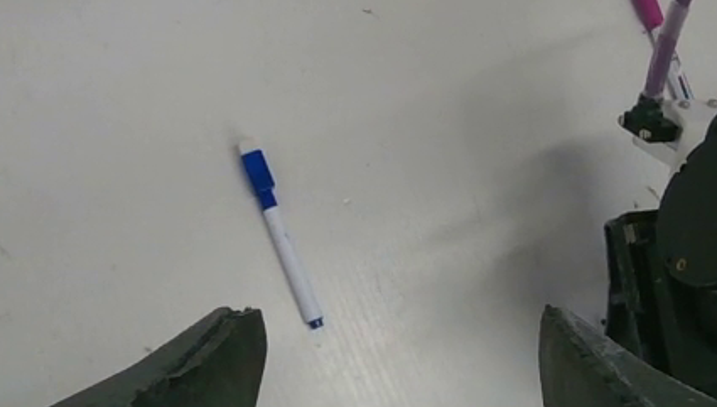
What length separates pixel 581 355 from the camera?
109mm

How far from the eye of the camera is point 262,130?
0.426 meters

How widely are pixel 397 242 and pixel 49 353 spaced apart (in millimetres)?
194

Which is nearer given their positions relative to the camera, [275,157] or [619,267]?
[619,267]

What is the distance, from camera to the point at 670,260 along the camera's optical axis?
0.251m

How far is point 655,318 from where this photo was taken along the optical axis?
1.108 feet

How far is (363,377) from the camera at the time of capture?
406 mm

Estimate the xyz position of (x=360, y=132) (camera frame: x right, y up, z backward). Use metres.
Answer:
(0.002, 0.042, -0.436)

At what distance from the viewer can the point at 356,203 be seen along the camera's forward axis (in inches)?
16.78

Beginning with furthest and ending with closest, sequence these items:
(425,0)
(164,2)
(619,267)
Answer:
(425,0) → (164,2) → (619,267)

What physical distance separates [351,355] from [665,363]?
0.166 meters

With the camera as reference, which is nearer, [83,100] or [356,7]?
[83,100]

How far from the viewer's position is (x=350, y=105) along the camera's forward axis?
438 millimetres

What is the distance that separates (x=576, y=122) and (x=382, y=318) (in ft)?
0.582

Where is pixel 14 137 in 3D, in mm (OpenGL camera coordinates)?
(-183, 35, -403)

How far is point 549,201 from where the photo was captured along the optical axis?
1.465 feet

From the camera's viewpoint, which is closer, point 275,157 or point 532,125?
point 275,157

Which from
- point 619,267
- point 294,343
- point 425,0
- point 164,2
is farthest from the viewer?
point 425,0

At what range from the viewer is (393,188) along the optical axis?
43.2 centimetres

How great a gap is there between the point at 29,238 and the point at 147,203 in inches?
2.44

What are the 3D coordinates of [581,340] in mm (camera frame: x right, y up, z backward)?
(36, -22, -115)

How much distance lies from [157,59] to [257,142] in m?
0.073

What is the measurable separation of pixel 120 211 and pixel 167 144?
0.148 feet
